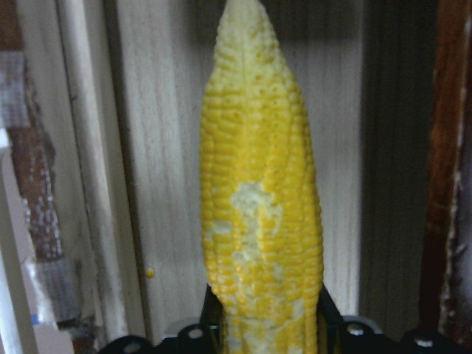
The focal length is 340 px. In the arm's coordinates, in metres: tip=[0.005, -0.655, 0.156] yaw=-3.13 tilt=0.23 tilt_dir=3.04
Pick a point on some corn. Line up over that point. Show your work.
Corn: pixel (261, 224)
Spot straight below the gripper: (264, 301)
Offset right in the image: about -0.011 m
Offset up in the image: about 0.047 m
Image right, in the arm's axes = (cos(yaw), sin(yaw)) = (cos(-3.13), sin(-3.13)) = (-1.000, -0.012)
Image up, in the arm's axes = (-sin(yaw), cos(yaw)) = (0.012, -1.000)
Move = offset right * image right + offset up * image up = -0.011 * (-1.000, -0.012) + 0.047 * (0.012, -1.000) = (0.012, -0.047) m
Target = tip + move = (0.005, -0.655) + (0.012, -0.047) = (0.017, -0.702) m
Distance to move = sqrt(0.012^2 + (-0.047)^2) = 0.049 m
Lined up to begin with (within 0.02 m)? 0.049 >= 0.02, so no
